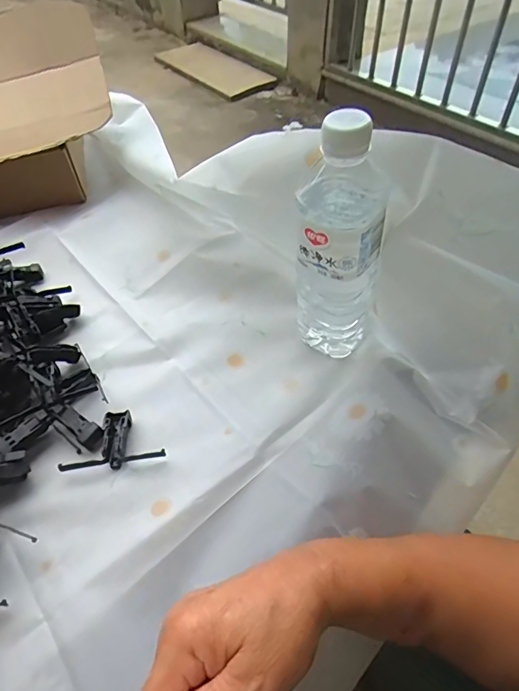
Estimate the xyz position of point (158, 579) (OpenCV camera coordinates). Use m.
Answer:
(-0.069, 0.160, 0.316)

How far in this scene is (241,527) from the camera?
331mm

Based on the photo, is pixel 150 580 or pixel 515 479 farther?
pixel 515 479

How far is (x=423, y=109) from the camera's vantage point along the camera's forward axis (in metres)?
1.725

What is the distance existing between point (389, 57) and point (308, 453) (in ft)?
6.272

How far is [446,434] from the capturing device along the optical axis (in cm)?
36.3

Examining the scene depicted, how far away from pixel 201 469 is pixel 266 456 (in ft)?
0.174

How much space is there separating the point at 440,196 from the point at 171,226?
0.342 m

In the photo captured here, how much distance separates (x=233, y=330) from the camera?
1.526 ft

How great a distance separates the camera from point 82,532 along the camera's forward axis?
0.347 metres

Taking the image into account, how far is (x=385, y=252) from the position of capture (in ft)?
1.201

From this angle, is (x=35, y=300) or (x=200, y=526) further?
(x=35, y=300)

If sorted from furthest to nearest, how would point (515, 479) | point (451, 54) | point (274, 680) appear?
point (451, 54)
point (515, 479)
point (274, 680)

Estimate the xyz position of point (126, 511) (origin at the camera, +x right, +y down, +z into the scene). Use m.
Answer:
(-0.101, 0.126, 0.353)

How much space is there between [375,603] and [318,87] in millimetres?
2201

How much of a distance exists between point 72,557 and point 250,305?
27.3cm

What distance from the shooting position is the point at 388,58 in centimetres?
178.6

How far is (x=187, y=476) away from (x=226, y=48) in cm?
259.5

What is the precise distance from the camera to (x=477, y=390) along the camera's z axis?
0.347 metres

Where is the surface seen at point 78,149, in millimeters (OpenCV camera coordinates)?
(-275, -299, 706)

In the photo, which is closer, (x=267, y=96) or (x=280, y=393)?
(x=280, y=393)

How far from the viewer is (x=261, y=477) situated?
0.364 meters

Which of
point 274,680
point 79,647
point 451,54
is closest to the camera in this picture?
point 274,680
